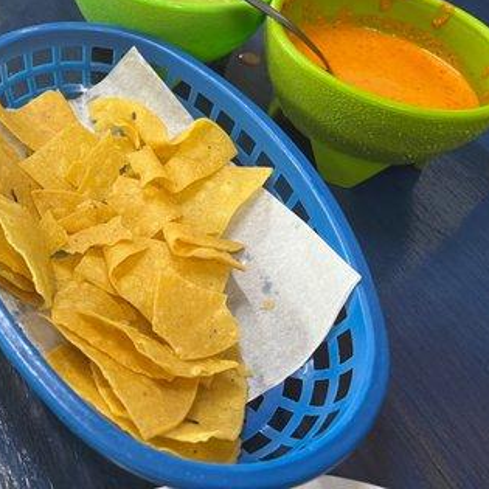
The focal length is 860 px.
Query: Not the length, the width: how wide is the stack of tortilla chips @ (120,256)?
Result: 4.6 inches or so.
